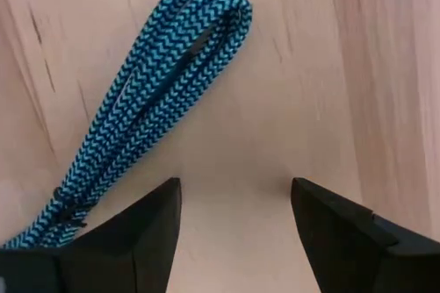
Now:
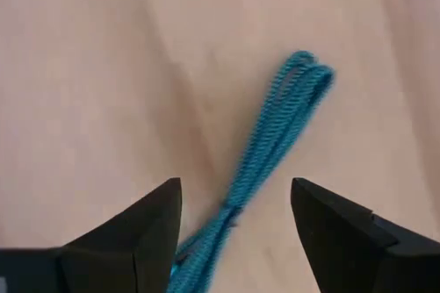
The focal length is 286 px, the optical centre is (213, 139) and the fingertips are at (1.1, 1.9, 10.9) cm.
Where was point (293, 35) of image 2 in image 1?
out of view
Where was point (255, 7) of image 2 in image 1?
out of view
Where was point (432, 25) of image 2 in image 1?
out of view
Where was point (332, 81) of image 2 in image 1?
[244, 22]
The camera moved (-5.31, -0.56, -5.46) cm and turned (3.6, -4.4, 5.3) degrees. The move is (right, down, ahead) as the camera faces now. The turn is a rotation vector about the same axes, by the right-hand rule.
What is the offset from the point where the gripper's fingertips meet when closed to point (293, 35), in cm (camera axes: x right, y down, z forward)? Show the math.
Match in image 1: out of view, so can't triangulate
Estimated depth: about 15.0 cm
Right of the camera = (x - centre x) * depth / focal length = (293 - 213) * 15.0 / 286 = 4.2 cm
Down from the camera = (y - centre y) * depth / focal length = (35 - 139) * 15.0 / 286 = -5.5 cm
Offset = (right, down, depth) - fingertips = (4.2, -5.5, 15.0) - (1.1, 1.9, 10.9) = (3.1, -7.4, 4.1) cm
If I closed now, would that point be between the fingertips? no
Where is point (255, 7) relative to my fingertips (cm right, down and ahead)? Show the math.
Match in image 1: out of view, so can't triangulate
Estimated depth: about 14.7 cm
Right of the camera = (x - centre x) * depth / focal length = (255 - 213) * 14.7 / 286 = 2.2 cm
Down from the camera = (y - centre y) * depth / focal length = (7 - 139) * 14.7 / 286 = -6.8 cm
Offset = (right, down, depth) - fingertips = (2.2, -6.8, 14.7) - (1.1, 1.9, 10.9) = (1.1, -8.7, 3.8) cm
If I closed now, would that point be between the fingertips? no
